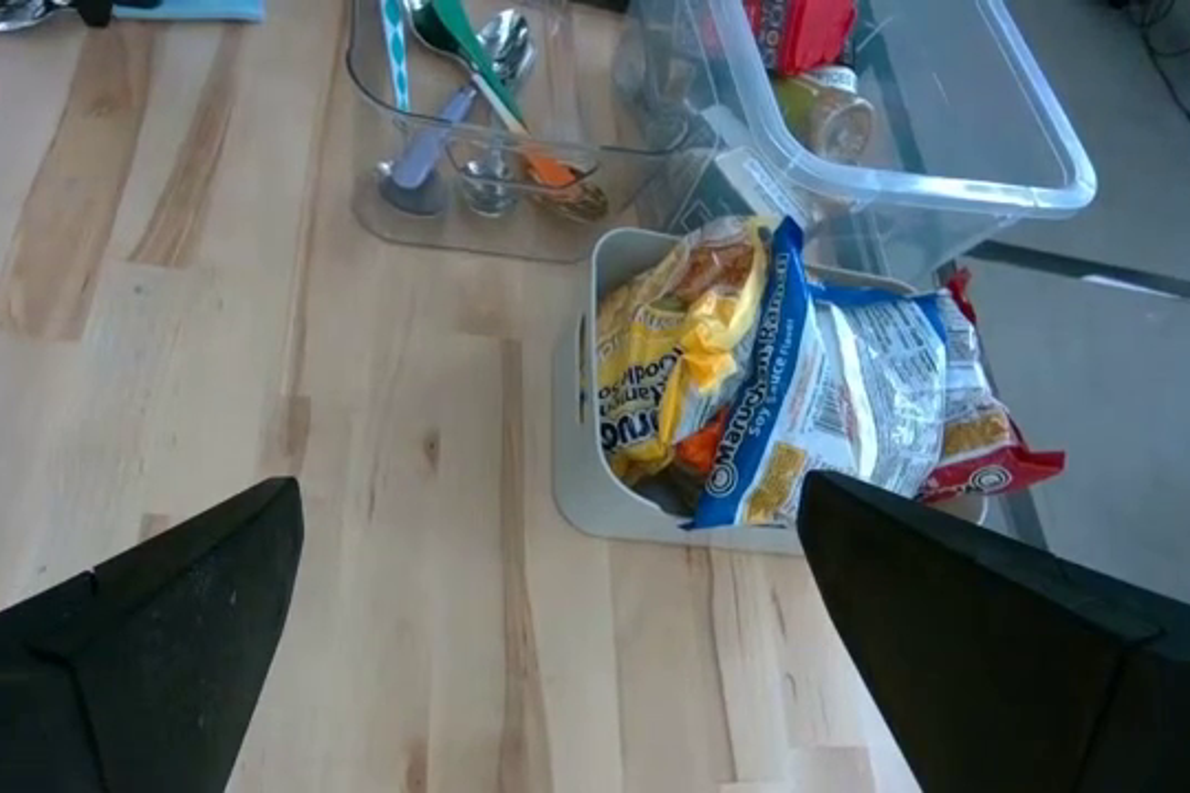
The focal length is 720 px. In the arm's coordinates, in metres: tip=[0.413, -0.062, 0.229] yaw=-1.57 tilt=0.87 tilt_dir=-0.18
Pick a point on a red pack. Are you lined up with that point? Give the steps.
Red pack: pixel (805, 51)
Where the gripper would land if lowered vertically: (412, 683)
Offset right in the picture ≈ 0.196 m
Offset up in the picture ≈ 0.330 m
Picture right, in the arm's axes = (cos(yaw), sin(yaw)) = (cos(-1.57), sin(-1.57)) = (0.001, -1.000)
Picture up, in the arm's axes = (-sin(yaw), cos(yaw)) = (1.000, 0.001)
Move = offset right × picture right + offset up × picture up = 0.196 × (0.001, -1.000) + 0.330 × (1.000, 0.001) = (0.330, -0.196) m
Goal = tip + move = (0.413, -0.062) + (0.330, -0.196) = (0.743, -0.258) m
Length of the move = √(0.330² + (-0.196)²) = 0.384 m
Lined up (within 0.02 m)? 0.384 ≥ 0.02, so no
